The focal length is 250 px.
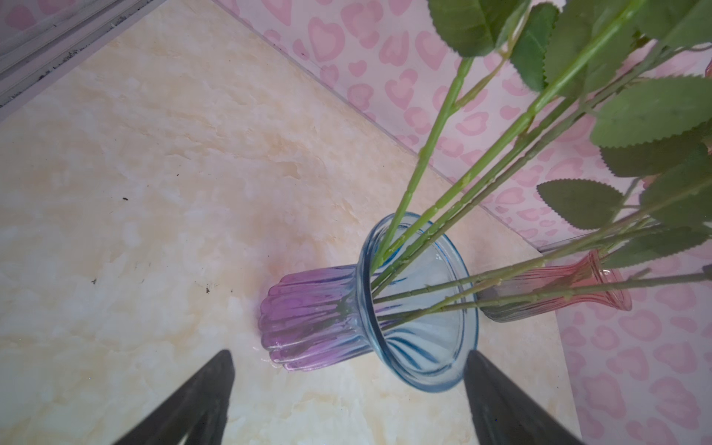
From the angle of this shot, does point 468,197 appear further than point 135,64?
No

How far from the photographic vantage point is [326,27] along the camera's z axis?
0.464 m

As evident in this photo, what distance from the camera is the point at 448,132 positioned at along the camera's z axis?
583 mm

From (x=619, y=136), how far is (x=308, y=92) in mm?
463

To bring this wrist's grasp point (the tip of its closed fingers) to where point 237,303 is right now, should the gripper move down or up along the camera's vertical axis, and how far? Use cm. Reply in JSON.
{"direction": "down", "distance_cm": 3.9}

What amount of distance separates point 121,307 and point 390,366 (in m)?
0.266

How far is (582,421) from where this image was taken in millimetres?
634

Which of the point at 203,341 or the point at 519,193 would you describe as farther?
the point at 519,193

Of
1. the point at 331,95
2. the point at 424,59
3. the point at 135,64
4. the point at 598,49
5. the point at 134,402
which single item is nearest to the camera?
the point at 598,49

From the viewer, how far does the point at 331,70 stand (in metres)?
0.523

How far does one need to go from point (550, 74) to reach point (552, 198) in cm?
10.6

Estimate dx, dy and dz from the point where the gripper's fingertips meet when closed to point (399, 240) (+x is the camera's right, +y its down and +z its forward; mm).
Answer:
(34, -40, 64)

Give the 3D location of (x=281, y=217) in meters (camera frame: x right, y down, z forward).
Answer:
(-0.095, -0.006, 0.363)

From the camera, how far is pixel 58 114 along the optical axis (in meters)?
0.265

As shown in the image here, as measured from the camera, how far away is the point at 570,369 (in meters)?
0.692

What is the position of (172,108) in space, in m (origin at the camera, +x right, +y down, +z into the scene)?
(-0.233, -0.142, 0.332)

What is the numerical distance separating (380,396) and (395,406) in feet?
0.097

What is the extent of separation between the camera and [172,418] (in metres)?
0.064

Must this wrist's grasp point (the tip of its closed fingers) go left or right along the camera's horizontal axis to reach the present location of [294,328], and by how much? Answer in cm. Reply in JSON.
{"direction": "left", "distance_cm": 4.7}

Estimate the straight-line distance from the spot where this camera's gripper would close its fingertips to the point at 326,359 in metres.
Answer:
0.149

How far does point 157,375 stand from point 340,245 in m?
0.258

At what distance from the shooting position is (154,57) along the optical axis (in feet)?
1.126

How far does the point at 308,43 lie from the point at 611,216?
525 millimetres

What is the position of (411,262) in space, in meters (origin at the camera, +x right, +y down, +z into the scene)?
(0.050, 0.029, 0.190)

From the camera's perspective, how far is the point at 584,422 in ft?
2.071

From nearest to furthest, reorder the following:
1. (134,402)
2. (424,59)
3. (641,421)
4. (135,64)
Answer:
(134,402), (135,64), (424,59), (641,421)
